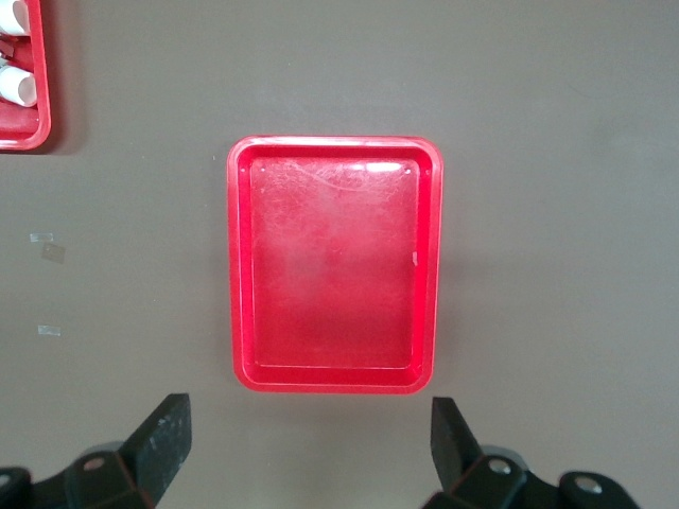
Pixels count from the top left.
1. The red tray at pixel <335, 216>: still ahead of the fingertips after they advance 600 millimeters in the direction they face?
no
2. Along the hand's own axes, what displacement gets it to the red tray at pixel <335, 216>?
right by 6 millimeters / up by 67 millimeters / forward by 384 millimeters
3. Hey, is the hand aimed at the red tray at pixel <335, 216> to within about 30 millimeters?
no
